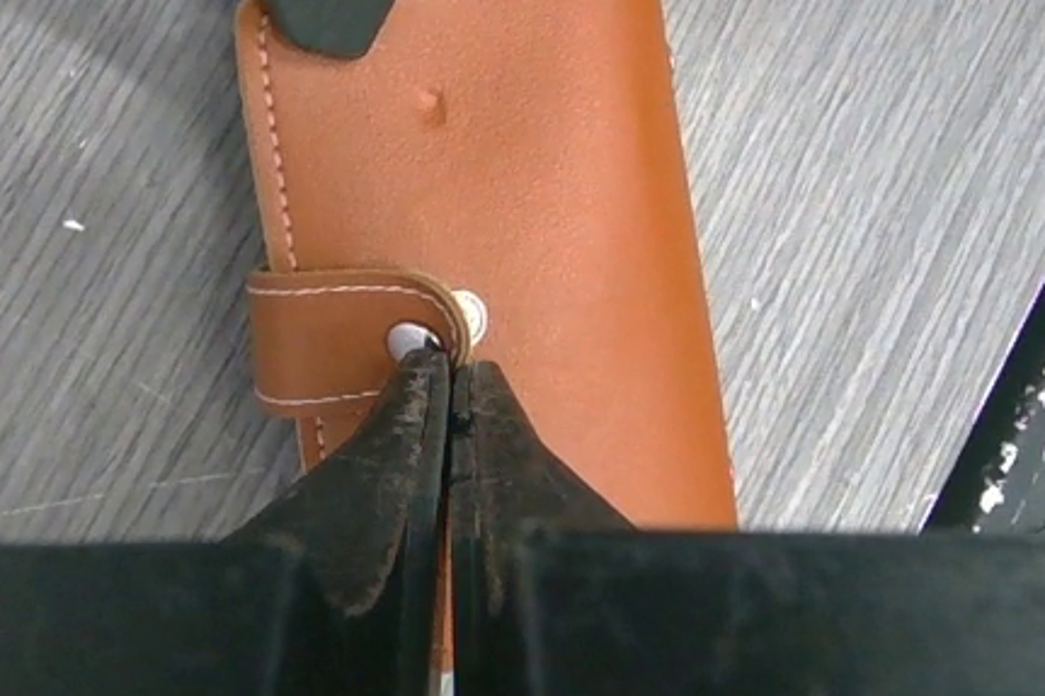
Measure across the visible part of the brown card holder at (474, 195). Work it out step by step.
True span ≈ 6.9 cm
Edge pixels: (251, 286), (695, 238)
Span in pixels = sqrt((695 - 251)^2 + (286 - 238)^2) = 447 px
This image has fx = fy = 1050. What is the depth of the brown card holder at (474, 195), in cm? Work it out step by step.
Distance from the camera = focal length * true span / span in pixels = 1050 * 6.9 / 447 = 16.2 cm
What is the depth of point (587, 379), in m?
0.160
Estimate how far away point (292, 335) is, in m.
0.152
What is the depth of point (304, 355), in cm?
15.2
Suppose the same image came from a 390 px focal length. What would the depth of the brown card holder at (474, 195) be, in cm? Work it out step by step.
Distance from the camera = focal length * true span / span in pixels = 390 * 6.9 / 447 = 6.0 cm
